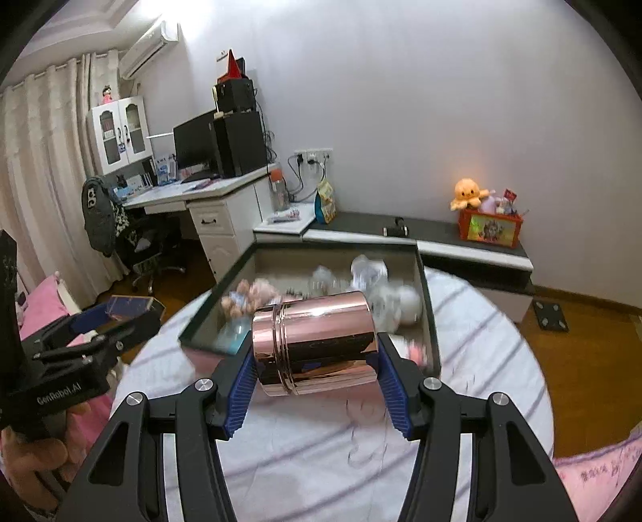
If a vertical line is drawn on the image halfway between the rose-gold metal cylinder at pixel (311, 345) and the orange plush, is the orange plush to its left or right?

right

On a slide of this picture viewed from its reverse side, which way from the rose-gold metal cylinder at pixel (311, 345) is the orange plush, left or right?

left

If a photographer sorted just the rose-gold metal cylinder at pixel (311, 345) and the orange plush into near and far layers, would the orange plush go in the background or the foreground?

the background

